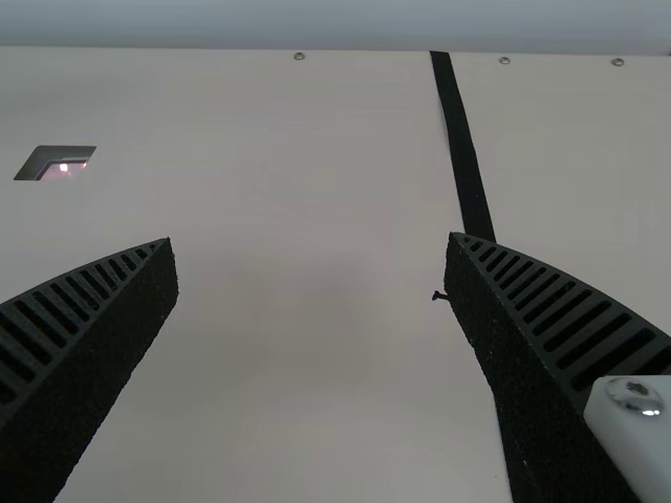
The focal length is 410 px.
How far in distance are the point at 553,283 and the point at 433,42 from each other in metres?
0.564

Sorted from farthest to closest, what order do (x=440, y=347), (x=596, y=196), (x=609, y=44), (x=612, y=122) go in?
(x=609, y=44)
(x=612, y=122)
(x=596, y=196)
(x=440, y=347)

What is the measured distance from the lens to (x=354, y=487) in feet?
0.754

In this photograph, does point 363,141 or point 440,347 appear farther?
point 363,141

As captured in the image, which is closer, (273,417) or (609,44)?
(273,417)

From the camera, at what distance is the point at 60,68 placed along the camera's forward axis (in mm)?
500

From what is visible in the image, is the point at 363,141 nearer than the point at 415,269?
No

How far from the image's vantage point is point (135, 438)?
246mm

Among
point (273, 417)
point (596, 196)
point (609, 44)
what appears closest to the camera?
point (273, 417)

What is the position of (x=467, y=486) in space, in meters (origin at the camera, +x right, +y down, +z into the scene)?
(0.074, 0.133, 0.230)

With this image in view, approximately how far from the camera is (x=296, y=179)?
14.92 inches

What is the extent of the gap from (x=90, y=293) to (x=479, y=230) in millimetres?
308

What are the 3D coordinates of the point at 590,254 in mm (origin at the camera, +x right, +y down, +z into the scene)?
(204, 2, 327)

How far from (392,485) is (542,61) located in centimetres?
51.4

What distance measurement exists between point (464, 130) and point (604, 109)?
165 mm

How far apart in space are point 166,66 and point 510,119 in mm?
408

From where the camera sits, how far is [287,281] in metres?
0.313

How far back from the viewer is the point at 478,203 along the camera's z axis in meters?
0.360

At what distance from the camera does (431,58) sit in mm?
511

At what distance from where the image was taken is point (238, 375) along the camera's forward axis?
0.883ft

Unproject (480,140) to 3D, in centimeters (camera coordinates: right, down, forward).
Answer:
(14.5, -11.1, 41.3)

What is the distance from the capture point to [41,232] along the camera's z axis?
342 mm

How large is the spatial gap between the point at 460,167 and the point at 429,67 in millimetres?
181
